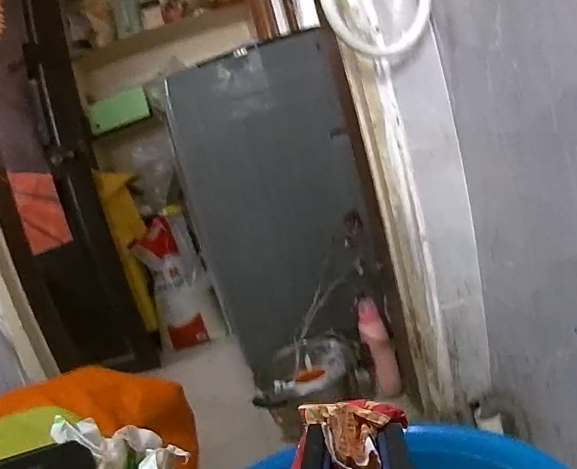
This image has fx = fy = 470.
Q: Check: the surface at (74,55) nearer than 100cm to camera? Answer yes or no.
A: no
Q: Quick one: depth of the surface at (166,314) (centimetres)? Just the number.
A: 163.7
Q: How far into the scene is the surface at (290,38), counting from the camera (centimetres)? Just the number.
A: 106.1
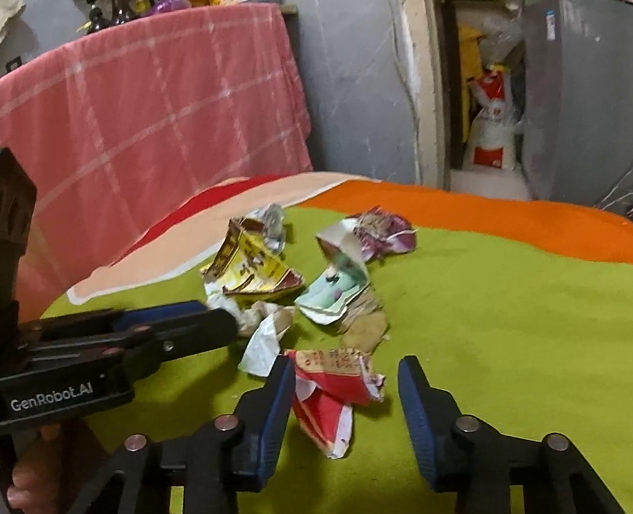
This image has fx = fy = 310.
Q: Check: the surface at (483,449) nearer than 3.2cm to camera? Answer yes or no.
A: no
Q: Quick one: depth of the surface at (549,395) (centimetres)? Just the number.
A: 9.1
Q: How far into the scene is the surface at (538,382), counting from the camera (centimetres)? Just the number.
A: 9.8
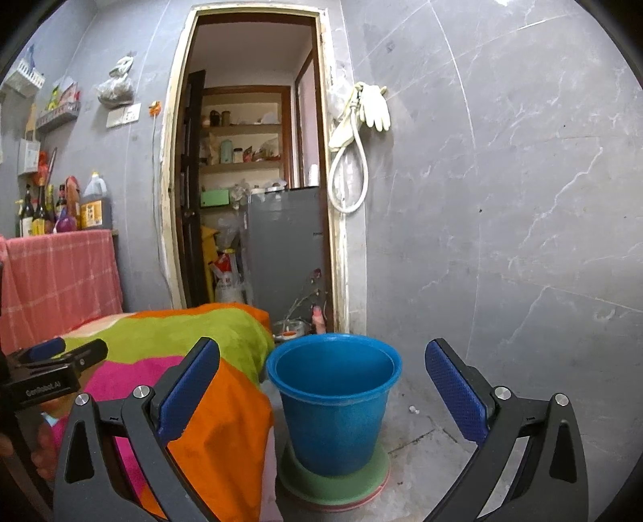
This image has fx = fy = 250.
Q: Check: the surface at (154,242) nearer than 40cm to camera? Answer yes or no.
A: no
Q: Quick one: depth of the surface at (249,92) (centimetres)? Just the number.
A: 183.2
Q: How far into the scene is the surface at (368,207), counting from the camera (centimetres)? Just the number.
A: 101.7
